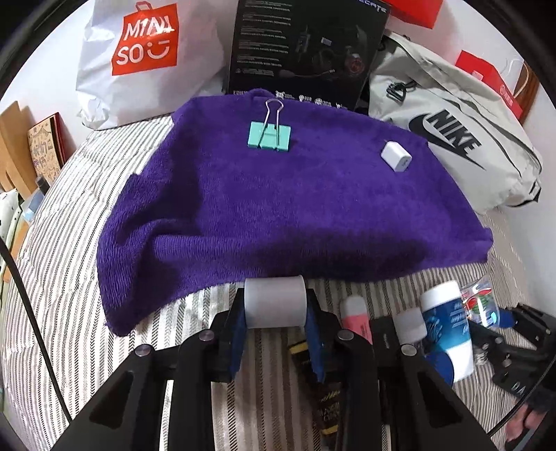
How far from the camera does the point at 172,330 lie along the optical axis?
10.9cm

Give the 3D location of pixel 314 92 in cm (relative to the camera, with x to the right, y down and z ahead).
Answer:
(6.1, -23.1, 26.9)

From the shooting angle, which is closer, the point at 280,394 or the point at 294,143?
the point at 280,394

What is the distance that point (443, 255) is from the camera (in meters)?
0.166

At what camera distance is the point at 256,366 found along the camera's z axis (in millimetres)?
106

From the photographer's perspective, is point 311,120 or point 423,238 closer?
point 423,238

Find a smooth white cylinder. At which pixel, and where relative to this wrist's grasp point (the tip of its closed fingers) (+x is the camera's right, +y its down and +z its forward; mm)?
[275, 305], offset (1, -3, -30)

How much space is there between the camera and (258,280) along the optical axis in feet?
0.362

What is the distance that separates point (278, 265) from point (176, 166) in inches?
4.21

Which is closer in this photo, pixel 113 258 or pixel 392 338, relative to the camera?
pixel 113 258

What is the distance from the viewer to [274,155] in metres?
0.198

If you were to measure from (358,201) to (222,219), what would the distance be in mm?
120

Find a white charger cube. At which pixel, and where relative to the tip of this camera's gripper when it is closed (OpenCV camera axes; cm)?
(396, 157), offset (14.7, -13.6, 8.3)

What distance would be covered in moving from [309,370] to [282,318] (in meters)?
0.036

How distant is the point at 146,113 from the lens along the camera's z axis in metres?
0.215

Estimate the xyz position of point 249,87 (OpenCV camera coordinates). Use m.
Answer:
(-0.039, -0.231, 0.259)

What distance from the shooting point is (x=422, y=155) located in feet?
0.782

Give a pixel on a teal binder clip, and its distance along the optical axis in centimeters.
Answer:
(269,135), 19.7 centimeters

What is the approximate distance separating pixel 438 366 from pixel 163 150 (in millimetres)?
241

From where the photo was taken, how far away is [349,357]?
0.067m
